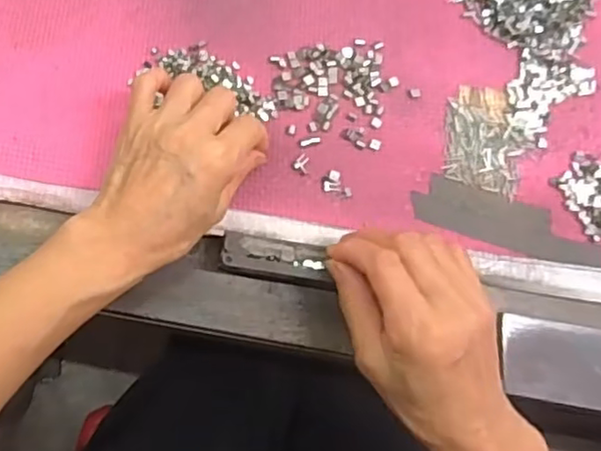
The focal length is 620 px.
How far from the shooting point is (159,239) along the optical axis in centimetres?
34.1

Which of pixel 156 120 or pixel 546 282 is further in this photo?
pixel 546 282

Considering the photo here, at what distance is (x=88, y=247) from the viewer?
12.87 inches

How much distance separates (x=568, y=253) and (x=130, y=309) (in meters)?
0.285

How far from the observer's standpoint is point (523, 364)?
0.440m

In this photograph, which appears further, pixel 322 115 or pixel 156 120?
pixel 322 115

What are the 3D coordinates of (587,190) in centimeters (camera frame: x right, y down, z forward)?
(17.9, -2.6, 46.5)

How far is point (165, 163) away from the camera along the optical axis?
1.109ft

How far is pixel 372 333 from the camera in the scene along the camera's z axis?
1.194 feet

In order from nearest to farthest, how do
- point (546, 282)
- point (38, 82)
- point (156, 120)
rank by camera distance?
point (156, 120) → point (38, 82) → point (546, 282)

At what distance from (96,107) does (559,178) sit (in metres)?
0.315

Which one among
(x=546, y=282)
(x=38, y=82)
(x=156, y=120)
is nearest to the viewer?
(x=156, y=120)

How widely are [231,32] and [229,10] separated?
0.019 m

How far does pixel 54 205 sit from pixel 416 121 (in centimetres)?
25.6

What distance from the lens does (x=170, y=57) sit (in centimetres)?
42.3

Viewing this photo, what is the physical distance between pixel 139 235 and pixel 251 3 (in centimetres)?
21.3

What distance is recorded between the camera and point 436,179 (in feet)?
1.474

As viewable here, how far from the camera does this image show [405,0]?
478 mm

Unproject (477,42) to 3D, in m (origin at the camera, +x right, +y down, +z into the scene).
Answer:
(0.121, -0.134, 0.480)

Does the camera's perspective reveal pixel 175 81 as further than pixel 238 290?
No

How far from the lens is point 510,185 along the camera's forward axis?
459 millimetres

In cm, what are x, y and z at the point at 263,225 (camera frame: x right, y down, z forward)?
(-2.7, -0.1, 41.7)

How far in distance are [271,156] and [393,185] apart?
8.3cm
